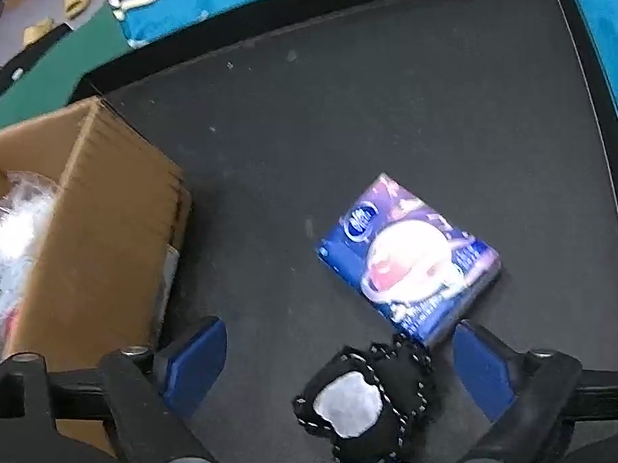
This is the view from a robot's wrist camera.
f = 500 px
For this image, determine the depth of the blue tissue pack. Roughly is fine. Roughly 209 millimeters.
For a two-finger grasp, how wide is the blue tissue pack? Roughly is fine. Roughly 48 millimeters.
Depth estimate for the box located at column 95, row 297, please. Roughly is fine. Roughly 216 millimeters.
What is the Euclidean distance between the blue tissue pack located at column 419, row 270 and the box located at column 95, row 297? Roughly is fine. Roughly 151 millimeters.
